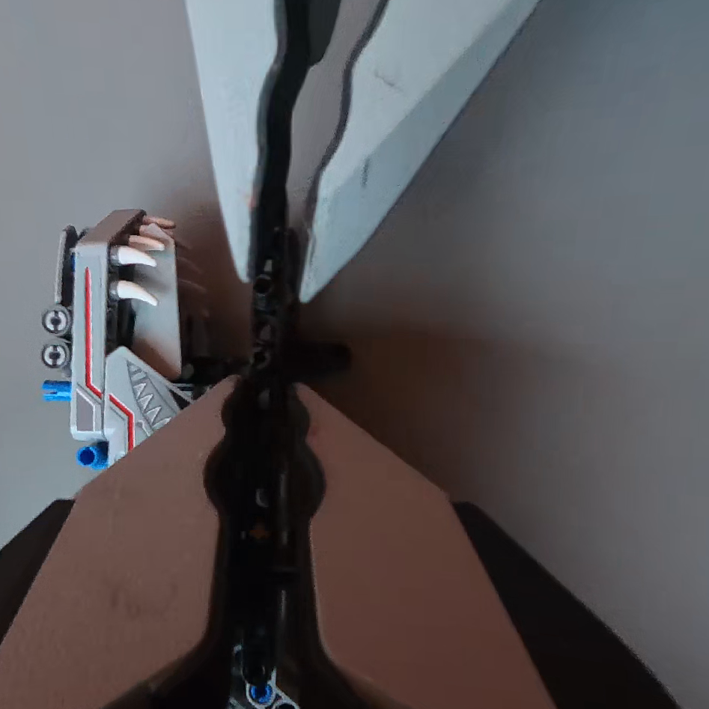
The spot at pixel (18, 510) is how far from the camera? No need to be exact. Write numbers in words.
eighteen centimetres

Find the distance between the spot at pixel (12, 225) and the camera. No need to be exact. Write numbers in words.
twenty centimetres

What distance separates the spot at pixel (348, 169) from the camera? No need to be exact. Write numbers in words.
twelve centimetres

Which has more distance from the camera: the spot at pixel (384, 618) or the spot at pixel (692, 287)?
the spot at pixel (692, 287)

If you stretched a string from the spot at pixel (348, 169) straight to the spot at pixel (334, 95), how long would it be? No need to be exact. Write numbers in words.
ten centimetres

